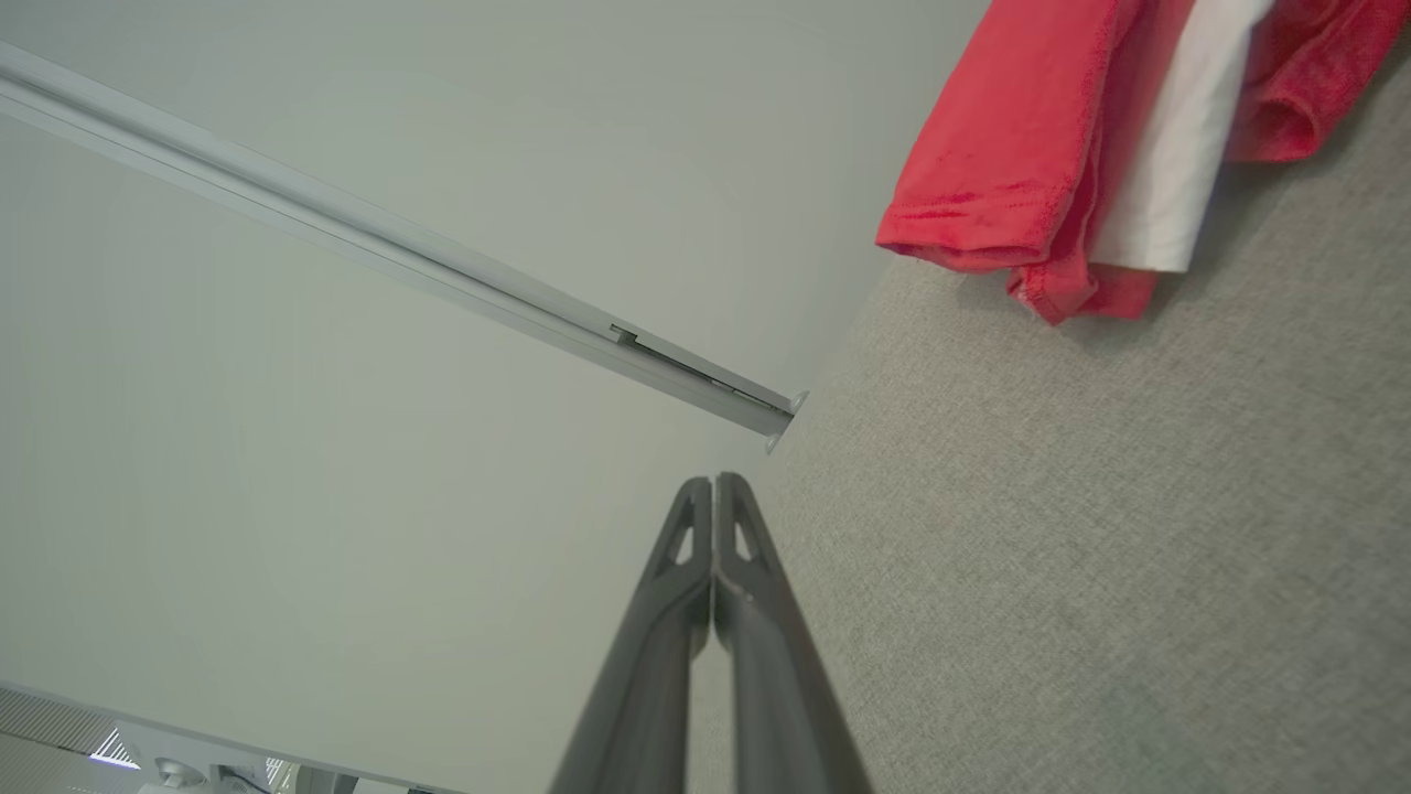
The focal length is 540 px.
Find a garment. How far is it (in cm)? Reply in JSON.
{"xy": [1149, 233], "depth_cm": 15.0}
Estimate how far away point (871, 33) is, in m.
0.537
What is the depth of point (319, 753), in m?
0.941
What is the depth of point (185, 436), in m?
0.676
